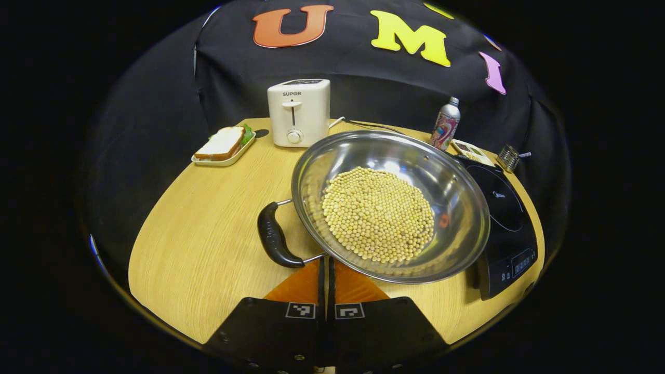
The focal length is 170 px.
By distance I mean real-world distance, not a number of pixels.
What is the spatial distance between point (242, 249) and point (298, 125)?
25.3 cm

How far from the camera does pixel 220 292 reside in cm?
12.0

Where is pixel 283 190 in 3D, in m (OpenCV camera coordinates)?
(-0.074, 0.002, 0.246)

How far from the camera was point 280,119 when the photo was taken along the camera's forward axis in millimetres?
277

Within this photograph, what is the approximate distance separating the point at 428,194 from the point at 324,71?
22.09 inches

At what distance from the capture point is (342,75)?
1.511 ft

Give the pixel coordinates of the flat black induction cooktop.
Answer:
(506, 218)

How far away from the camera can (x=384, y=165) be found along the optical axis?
0.264m

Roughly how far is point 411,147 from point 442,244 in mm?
181

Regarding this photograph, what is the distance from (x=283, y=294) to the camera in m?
0.082

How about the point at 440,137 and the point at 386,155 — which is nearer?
the point at 386,155

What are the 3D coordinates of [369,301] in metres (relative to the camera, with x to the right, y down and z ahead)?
(0.020, 0.068, 0.069)

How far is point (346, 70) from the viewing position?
0.445m

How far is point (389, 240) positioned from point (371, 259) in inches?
1.46

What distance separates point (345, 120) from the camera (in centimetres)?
46.7

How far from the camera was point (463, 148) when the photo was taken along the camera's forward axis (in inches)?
15.43

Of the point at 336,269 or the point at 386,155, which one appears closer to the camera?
the point at 336,269
